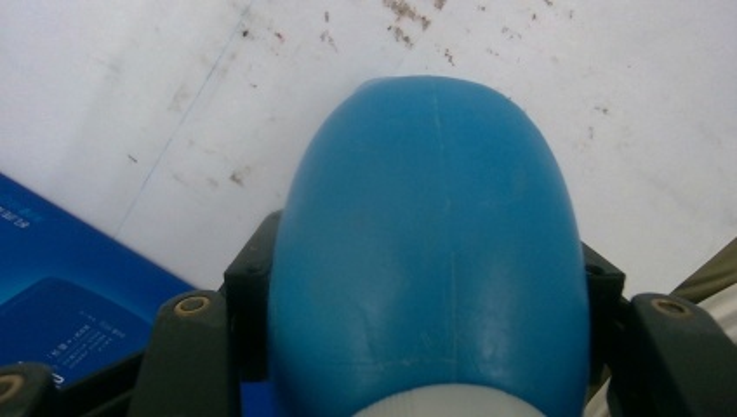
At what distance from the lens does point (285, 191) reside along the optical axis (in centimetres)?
21.9

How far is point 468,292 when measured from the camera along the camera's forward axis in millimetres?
63

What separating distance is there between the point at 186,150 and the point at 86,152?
0.057 meters

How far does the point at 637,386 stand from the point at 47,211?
0.273m

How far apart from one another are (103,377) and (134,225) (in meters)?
0.185

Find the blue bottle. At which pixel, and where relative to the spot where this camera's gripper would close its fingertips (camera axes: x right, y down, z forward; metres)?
(430,252), offset (0.001, 0.000, -0.048)

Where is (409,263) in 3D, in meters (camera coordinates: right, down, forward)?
(0.007, 0.009, 0.065)

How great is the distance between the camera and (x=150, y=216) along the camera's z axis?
22.2 cm

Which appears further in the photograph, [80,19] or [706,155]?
[706,155]

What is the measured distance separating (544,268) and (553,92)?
0.167 meters

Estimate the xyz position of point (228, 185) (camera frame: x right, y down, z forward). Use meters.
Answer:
(-0.080, -0.014, 0.217)

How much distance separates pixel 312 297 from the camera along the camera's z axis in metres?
0.066

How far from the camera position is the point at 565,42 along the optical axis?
0.194 metres

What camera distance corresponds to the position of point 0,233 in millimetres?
183

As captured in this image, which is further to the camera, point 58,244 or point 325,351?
point 58,244

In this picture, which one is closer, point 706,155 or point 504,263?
point 504,263

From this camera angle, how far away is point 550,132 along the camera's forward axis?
208mm

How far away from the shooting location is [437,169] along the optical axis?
0.072 m
